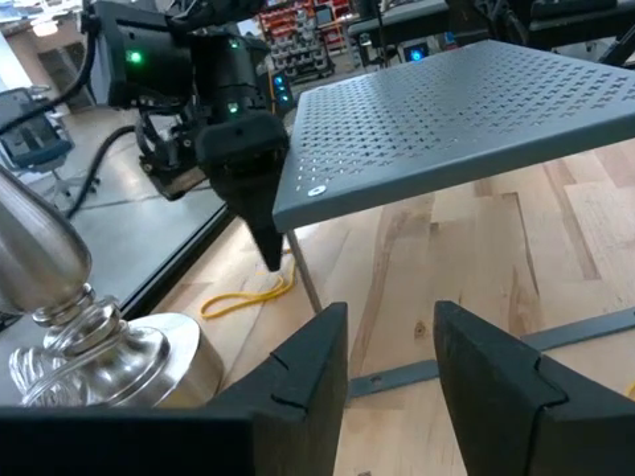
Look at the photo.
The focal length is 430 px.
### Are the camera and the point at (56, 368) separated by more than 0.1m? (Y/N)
Y

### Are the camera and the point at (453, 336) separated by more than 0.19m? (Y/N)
N

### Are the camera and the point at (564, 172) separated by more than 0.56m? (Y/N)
N

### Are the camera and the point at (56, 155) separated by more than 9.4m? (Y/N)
N

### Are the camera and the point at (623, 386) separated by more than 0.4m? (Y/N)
N

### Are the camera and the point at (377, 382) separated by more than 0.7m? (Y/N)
N

